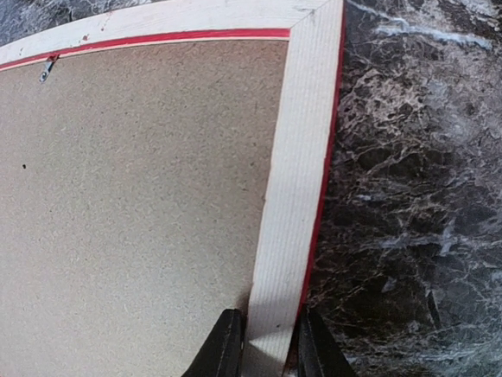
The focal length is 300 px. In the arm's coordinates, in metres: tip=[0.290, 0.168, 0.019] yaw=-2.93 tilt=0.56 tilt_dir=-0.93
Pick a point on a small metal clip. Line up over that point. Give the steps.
Small metal clip: pixel (50, 61)
Where the gripper would land: (269, 321)
Error right in the picture ≈ -0.128 m
Error up in the picture ≈ 0.118 m
Picture right, in the arm's axes = (cos(yaw), sin(yaw)) = (cos(-2.93), sin(-2.93)) = (-0.978, -0.210)
Picture up, in the arm's axes = (-sin(yaw), cos(yaw)) = (0.210, -0.978)
Move = error right * picture right + error up * picture up = -0.128 * (-0.978, -0.210) + 0.118 * (0.210, -0.978) = (0.150, -0.089) m
Target = tip + move = (0.290, 0.168) + (0.150, -0.089) = (0.440, 0.079) m
Length of the move = sqrt(0.150^2 + (-0.089)^2) = 0.174 m
Lined up before the move (within 0.02 m)? 0.174 >= 0.02, so no
